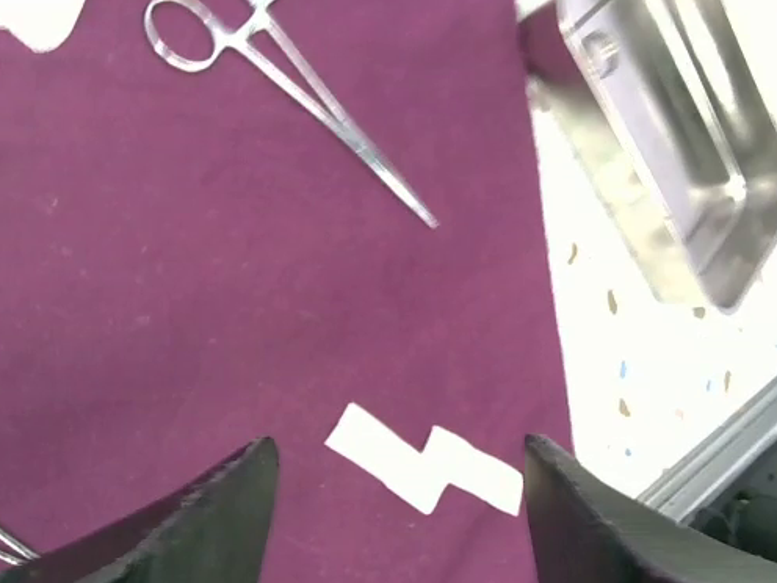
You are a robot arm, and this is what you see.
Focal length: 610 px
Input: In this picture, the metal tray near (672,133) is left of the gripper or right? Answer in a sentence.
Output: In this image, the metal tray near (672,133) sits on the gripper's right.
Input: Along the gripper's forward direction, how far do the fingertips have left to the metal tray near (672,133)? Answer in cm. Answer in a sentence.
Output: The remaining forward travel before the fingers are even with the metal tray near (672,133) is 32.1 centimeters.
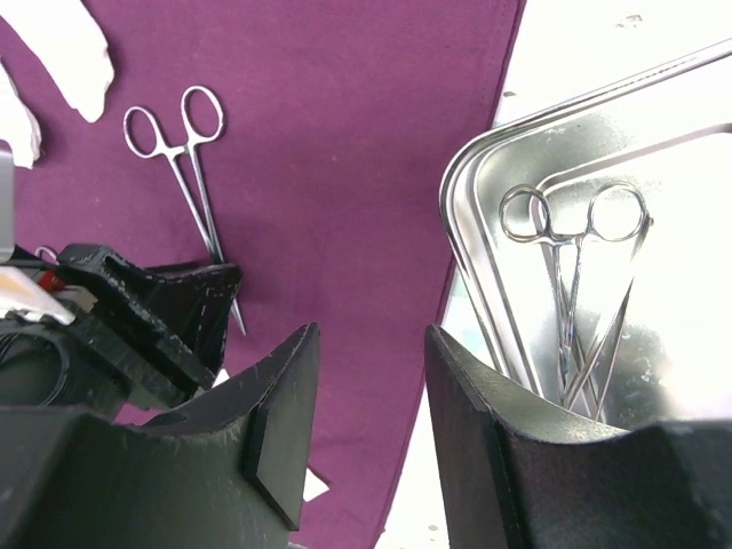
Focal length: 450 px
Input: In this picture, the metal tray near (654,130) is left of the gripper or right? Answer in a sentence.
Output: In this image, the metal tray sits on the gripper's right.
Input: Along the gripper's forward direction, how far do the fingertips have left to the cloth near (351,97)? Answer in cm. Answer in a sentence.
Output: The remaining forward travel before the fingers are even with the cloth near (351,97) is 13.6 centimeters.
